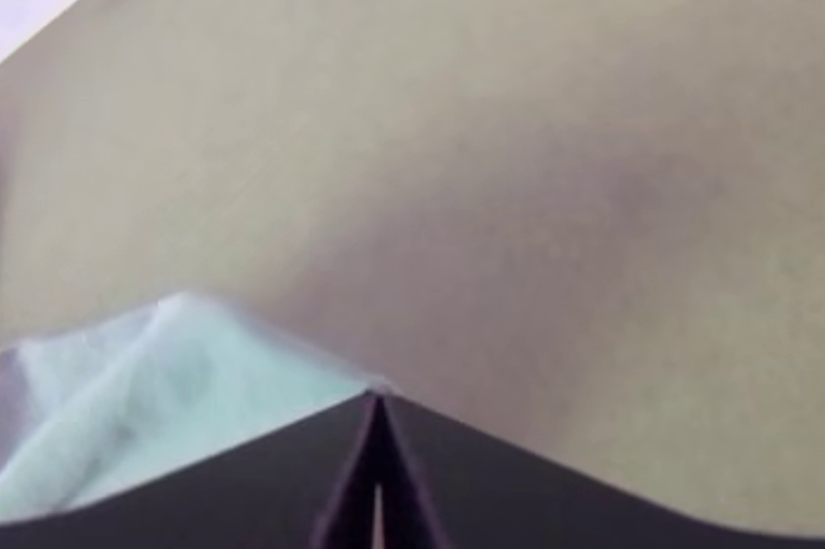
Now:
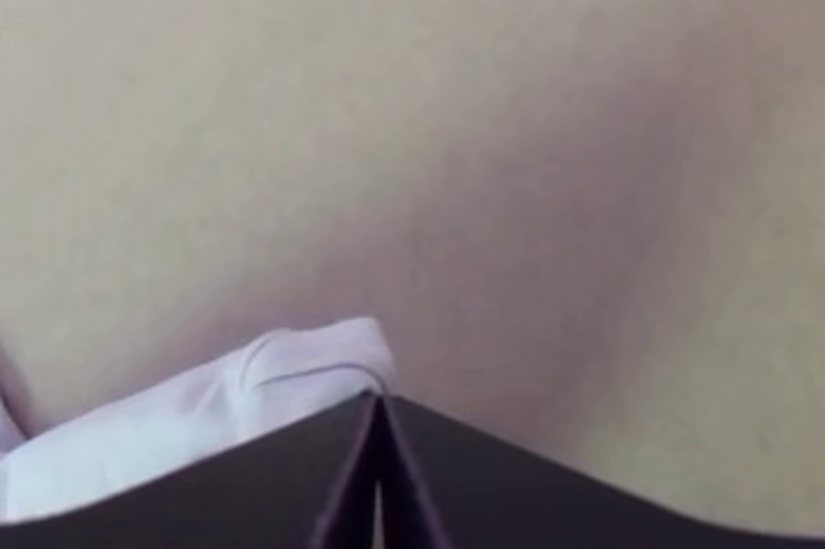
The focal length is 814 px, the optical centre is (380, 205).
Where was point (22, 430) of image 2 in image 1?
out of view
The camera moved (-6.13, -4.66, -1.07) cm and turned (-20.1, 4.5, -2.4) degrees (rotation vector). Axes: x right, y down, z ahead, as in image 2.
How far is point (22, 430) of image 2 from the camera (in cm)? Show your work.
In image 1: out of view, so can't triangulate
Estimated depth ~ 29.4 cm
